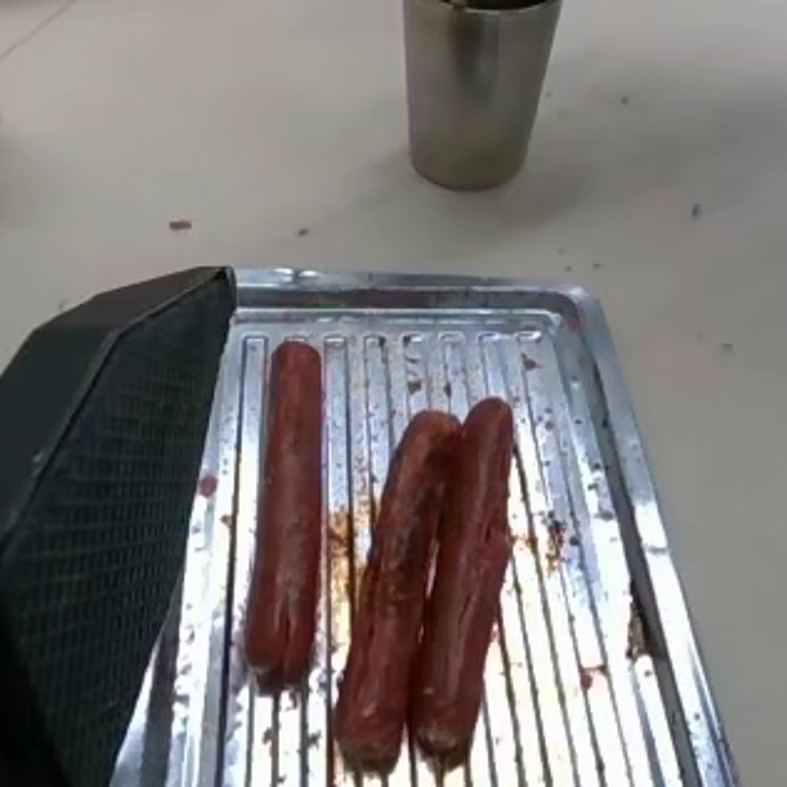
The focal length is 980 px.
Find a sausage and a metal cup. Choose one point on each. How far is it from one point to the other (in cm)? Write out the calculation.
Sausage: pixel (374, 698), depth: about 22.1 cm
Metal cup: pixel (474, 58), depth: about 33.3 cm
Difference across the image: about 16.9 cm
Depth difference = 33.3 - 22.1 = 11.2 cm
Total distance = sqrt(difference across the image^2 + depth difference^2) = sqrt(16.9^2 + 11.2^2) = 20.3 cm
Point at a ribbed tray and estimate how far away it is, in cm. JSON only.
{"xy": [601, 743], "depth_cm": 22.5}
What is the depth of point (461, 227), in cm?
36.0
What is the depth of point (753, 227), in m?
0.37
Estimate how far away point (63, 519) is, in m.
0.06
